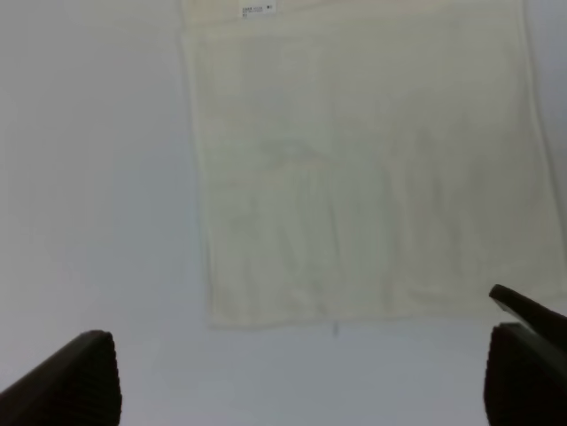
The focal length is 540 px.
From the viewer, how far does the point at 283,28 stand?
398 mm

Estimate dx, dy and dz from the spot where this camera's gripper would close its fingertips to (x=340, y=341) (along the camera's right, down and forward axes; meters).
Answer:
(0.034, 0.058, 0.259)

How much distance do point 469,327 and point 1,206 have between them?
348 mm

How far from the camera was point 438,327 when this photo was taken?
14.98 inches

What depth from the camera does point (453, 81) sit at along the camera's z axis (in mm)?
390

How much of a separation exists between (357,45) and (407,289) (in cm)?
18.0

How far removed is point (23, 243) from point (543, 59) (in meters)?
0.398

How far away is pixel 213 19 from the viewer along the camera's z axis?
40.0 cm

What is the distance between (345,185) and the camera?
1.274ft

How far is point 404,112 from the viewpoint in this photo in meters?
0.390

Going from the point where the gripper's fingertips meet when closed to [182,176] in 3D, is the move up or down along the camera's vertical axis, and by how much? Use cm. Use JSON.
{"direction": "up", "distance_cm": 6.0}

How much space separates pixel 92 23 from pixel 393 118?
233mm

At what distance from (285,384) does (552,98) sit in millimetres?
278

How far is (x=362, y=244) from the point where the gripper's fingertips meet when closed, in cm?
26.7

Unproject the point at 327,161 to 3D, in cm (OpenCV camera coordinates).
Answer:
(2.8, -4.1, 39.0)

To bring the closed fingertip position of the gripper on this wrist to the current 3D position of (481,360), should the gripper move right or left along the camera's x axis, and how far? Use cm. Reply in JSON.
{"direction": "right", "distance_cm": 3.7}

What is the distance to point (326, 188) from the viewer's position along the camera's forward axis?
0.389m

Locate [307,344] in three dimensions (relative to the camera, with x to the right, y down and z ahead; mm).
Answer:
(14, 91, 383)

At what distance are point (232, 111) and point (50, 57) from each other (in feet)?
0.463

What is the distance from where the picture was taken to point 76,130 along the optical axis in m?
0.399

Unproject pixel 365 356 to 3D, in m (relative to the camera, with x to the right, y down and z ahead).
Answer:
(0.055, 0.098, 0.382)

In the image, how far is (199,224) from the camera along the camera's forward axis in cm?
39.1
